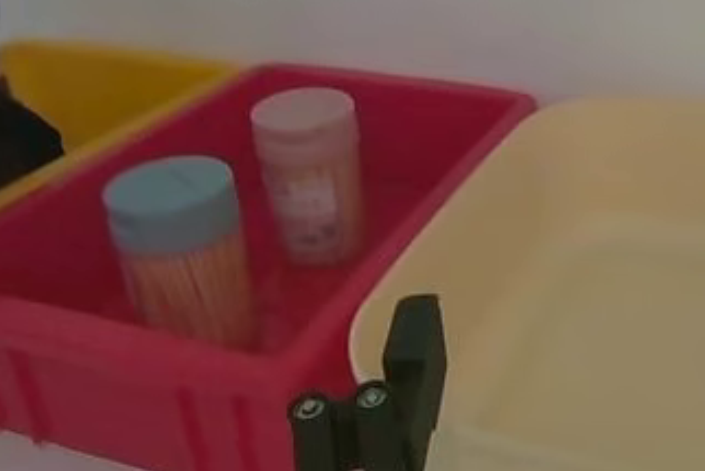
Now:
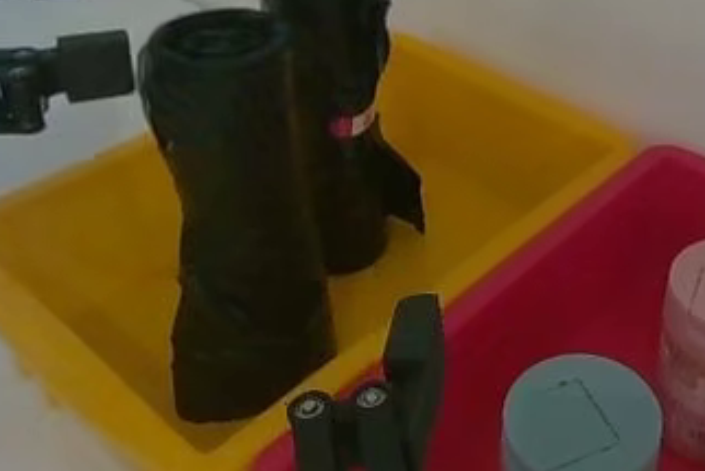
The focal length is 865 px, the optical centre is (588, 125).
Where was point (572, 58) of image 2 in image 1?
[184, 20]
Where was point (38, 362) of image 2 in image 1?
out of view
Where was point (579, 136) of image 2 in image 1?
[196, 74]
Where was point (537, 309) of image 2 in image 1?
hidden
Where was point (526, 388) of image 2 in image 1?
[125, 180]
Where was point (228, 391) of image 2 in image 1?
out of view
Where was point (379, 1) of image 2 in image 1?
out of view
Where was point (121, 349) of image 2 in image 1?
out of view
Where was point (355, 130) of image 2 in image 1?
out of view
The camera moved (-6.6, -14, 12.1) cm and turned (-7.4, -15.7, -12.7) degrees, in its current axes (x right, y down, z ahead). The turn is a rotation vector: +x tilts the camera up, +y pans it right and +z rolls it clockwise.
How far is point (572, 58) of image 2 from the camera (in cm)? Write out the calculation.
Match in image 1: (184, 20)
Lens distortion: small
Without the rotation = (184, 20) rotated by (7.4, 15.7, 12.7) degrees = (479, -140)
Parallax in y = -140 − 58 = -198 px
Pixels from centre = -140 − 125 = -265 px
Depth = (focal length × move down − pixels from centre × move ahead) ÷ parallax = (865 × (-14) − (-265) × 12.1) ÷ (-198) = (-12110 − (-3206.5)) ÷ (-198) = -8903.5 ÷ (-198) = 45.0 cm
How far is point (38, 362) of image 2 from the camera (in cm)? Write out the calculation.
Match in image 1: out of view, so can't triangulate
Estimated depth ≈ 28.4 cm
